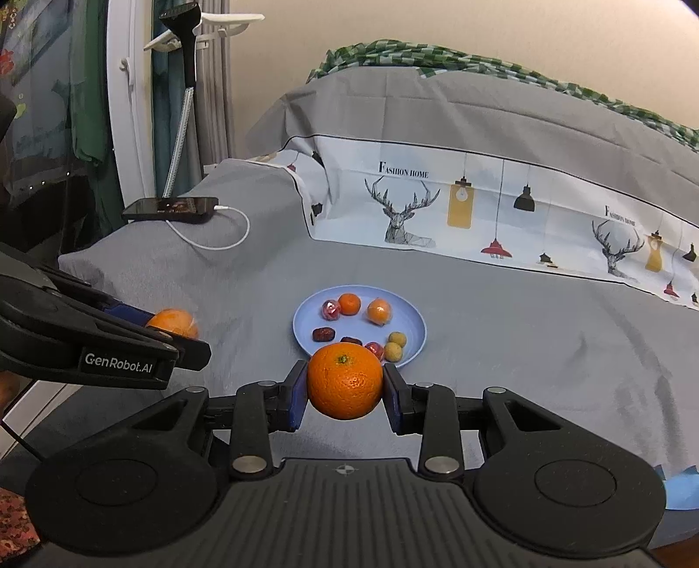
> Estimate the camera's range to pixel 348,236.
0.779 meters
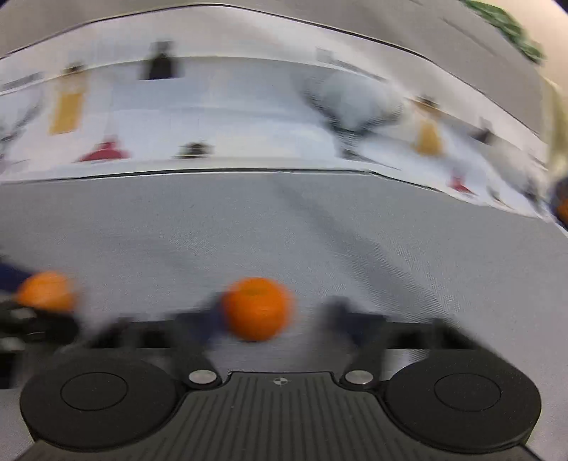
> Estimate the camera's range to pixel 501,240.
0.278 meters
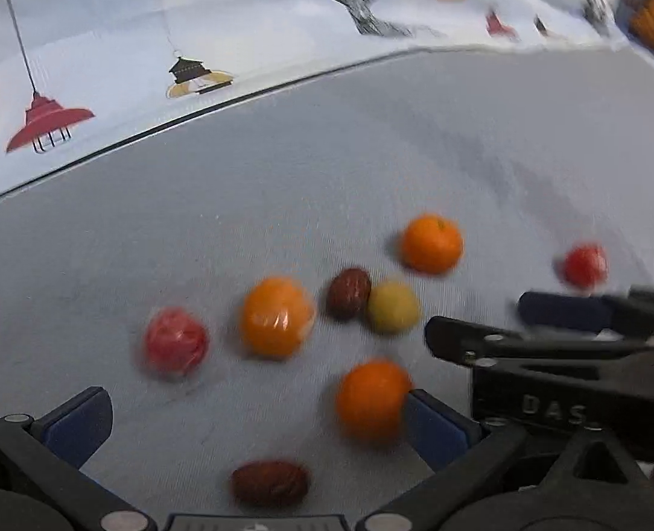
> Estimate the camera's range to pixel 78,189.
0.271 meters
